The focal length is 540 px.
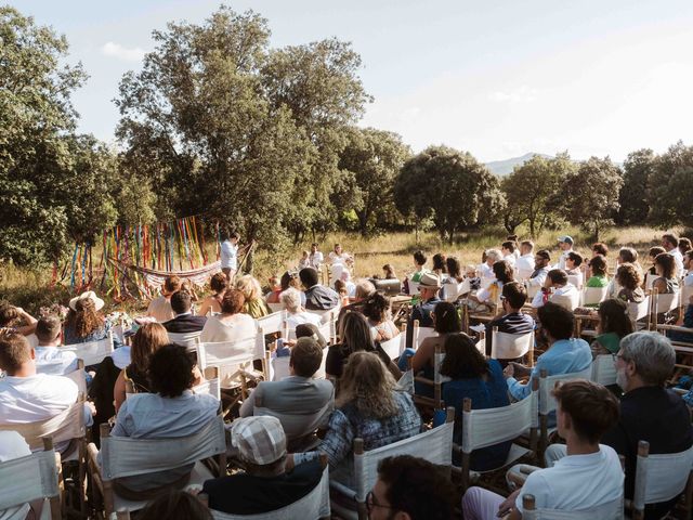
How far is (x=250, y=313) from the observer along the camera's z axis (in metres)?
6.67

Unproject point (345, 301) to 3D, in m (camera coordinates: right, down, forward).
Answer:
(-0.01, 0.62, 8.05)

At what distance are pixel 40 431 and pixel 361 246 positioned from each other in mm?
21604

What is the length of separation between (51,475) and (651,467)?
9.06 ft

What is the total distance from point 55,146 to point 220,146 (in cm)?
367

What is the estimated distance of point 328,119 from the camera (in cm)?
1656

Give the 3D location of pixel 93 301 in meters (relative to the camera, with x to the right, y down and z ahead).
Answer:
(-2.61, 0.43, 5.61)

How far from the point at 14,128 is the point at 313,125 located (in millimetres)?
7871

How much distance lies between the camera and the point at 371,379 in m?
2.94

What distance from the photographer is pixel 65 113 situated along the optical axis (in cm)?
1335

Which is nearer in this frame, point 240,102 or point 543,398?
point 543,398

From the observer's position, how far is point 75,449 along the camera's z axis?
3.72m

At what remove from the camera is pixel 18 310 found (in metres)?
5.87

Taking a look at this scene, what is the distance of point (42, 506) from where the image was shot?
2.73 m

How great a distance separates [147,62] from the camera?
43.8 feet

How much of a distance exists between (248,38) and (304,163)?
148 inches

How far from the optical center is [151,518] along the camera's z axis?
1.65 m

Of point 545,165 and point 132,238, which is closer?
point 132,238

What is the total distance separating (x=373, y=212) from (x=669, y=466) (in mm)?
31480

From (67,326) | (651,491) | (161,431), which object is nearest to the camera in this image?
(651,491)

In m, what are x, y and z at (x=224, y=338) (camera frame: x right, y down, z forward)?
(-1.20, 0.77, 5.34)

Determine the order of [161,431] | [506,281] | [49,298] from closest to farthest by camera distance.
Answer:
1. [161,431]
2. [506,281]
3. [49,298]

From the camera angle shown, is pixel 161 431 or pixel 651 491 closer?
pixel 651 491
